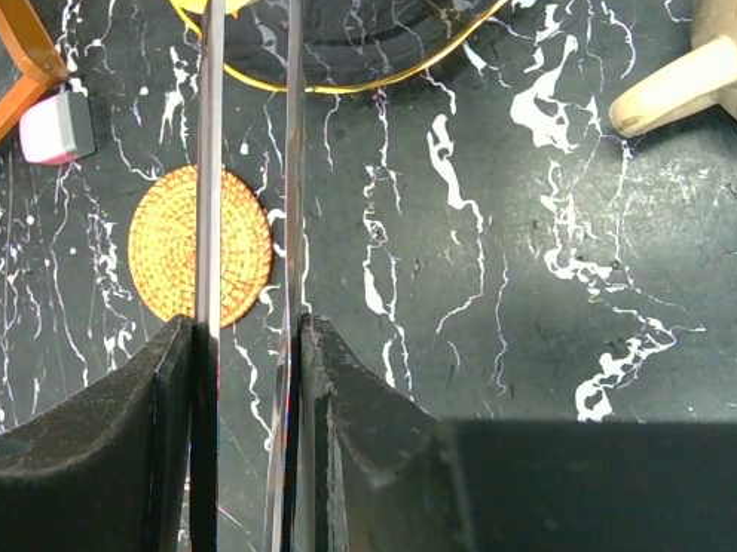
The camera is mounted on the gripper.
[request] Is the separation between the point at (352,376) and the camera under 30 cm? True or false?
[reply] True
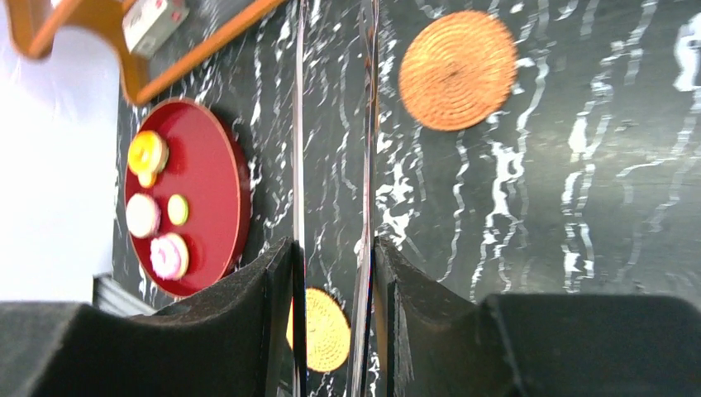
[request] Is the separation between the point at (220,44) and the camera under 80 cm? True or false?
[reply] True
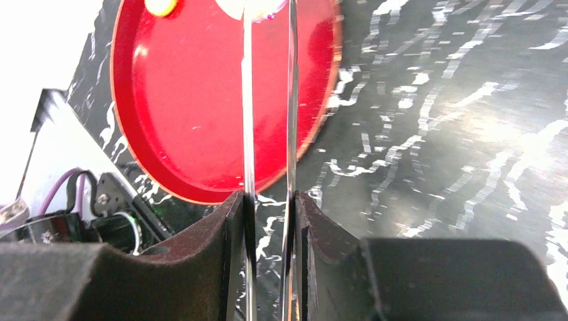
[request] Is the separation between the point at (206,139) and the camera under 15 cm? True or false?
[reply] False
